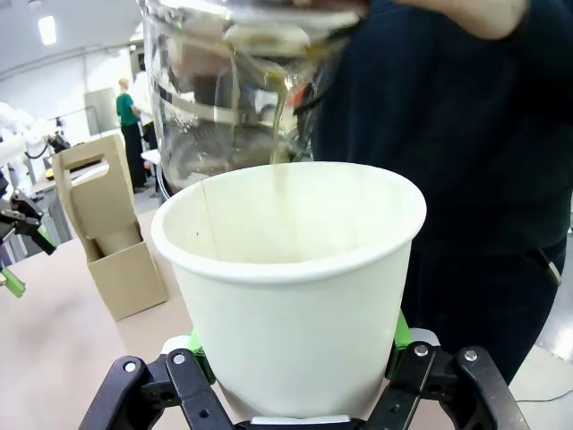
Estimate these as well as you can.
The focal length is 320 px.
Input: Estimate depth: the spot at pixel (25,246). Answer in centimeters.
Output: It's 169.5 cm away.
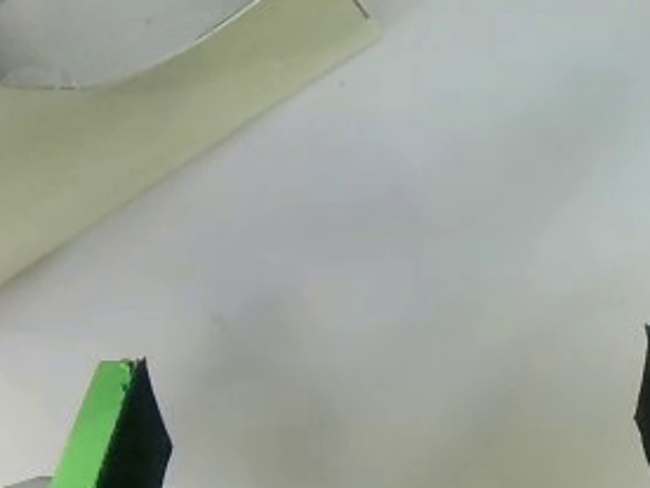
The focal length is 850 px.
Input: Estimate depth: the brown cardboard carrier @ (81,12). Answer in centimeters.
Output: It's 26.2 cm away.
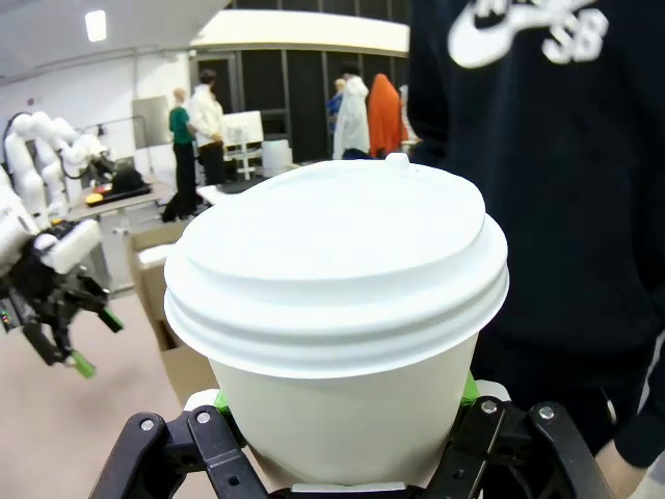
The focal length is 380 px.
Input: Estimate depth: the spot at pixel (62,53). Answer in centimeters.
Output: It's 379.8 cm away.
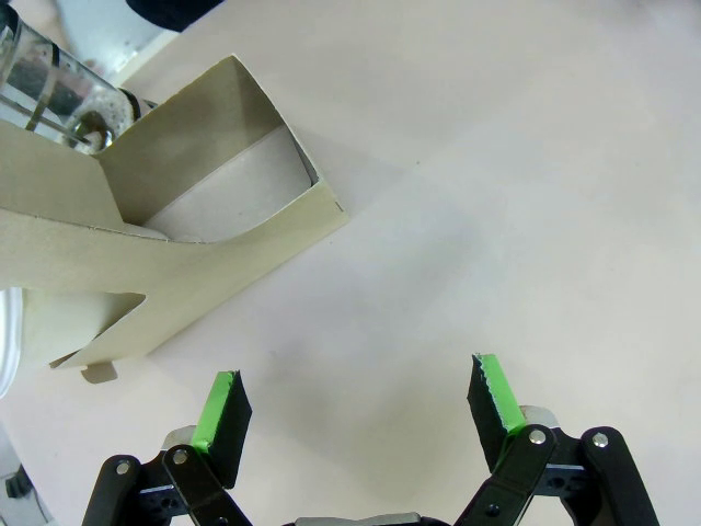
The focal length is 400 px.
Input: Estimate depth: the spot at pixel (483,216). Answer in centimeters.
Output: It's 23.5 cm away.
